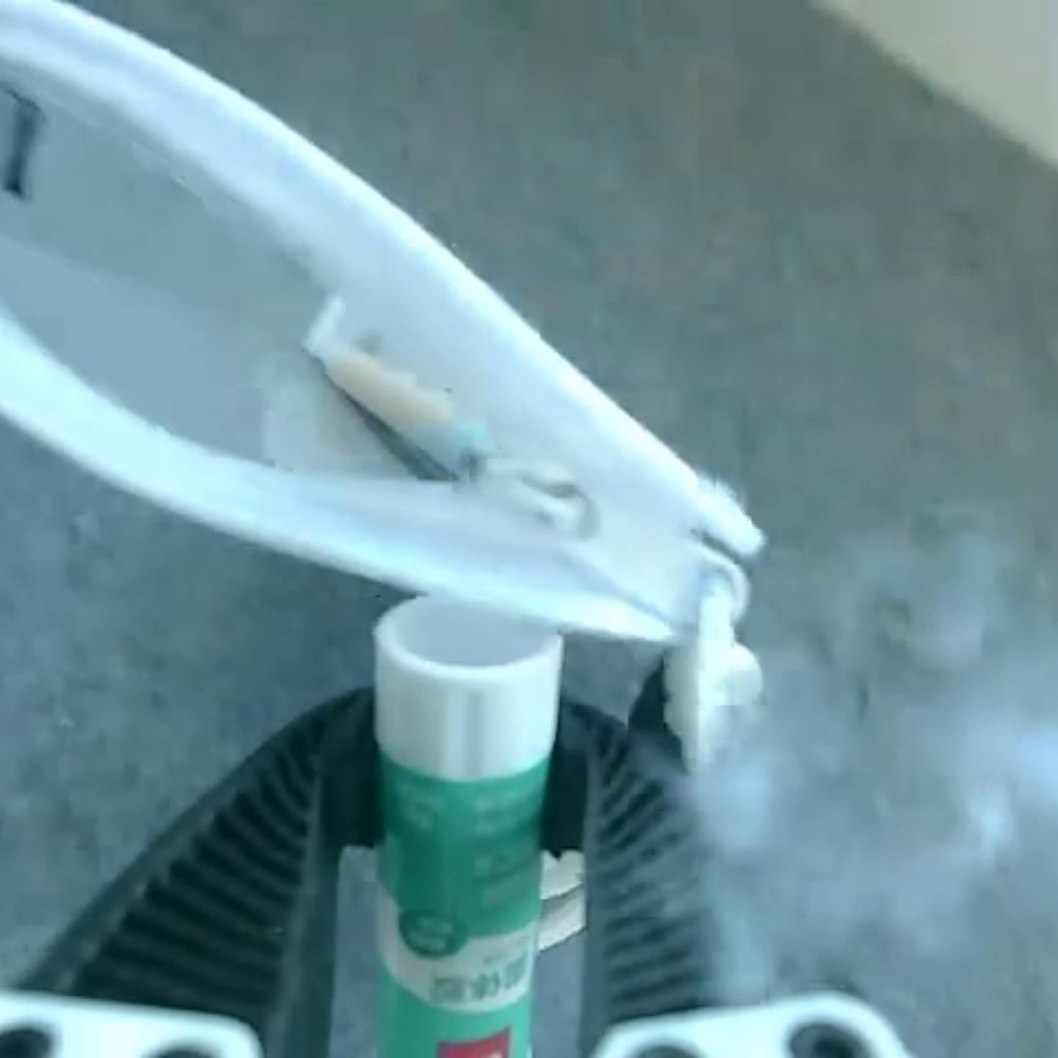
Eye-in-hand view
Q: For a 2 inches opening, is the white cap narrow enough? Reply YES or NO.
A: YES.
